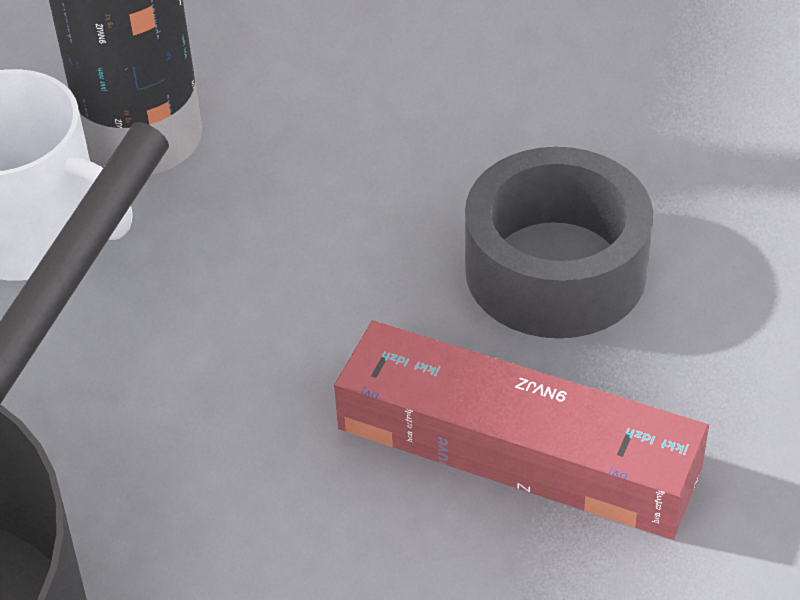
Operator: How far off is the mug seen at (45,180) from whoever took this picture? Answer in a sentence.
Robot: The mug seen at (45,180) has a depth from the camera of 98.2 cm.
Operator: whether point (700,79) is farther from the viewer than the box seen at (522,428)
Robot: Yes
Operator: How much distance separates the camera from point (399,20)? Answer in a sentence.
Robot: From where the picture was taken, point (399,20) is about 117.6 cm away.
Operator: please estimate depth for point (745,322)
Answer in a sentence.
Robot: Relative to the camera, point (745,322) sits at a depth of 99.1 cm.
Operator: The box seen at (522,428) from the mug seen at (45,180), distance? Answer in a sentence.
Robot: The direct distance between the box seen at (522,428) and the mug seen at (45,180) works out to 30.3 cm.
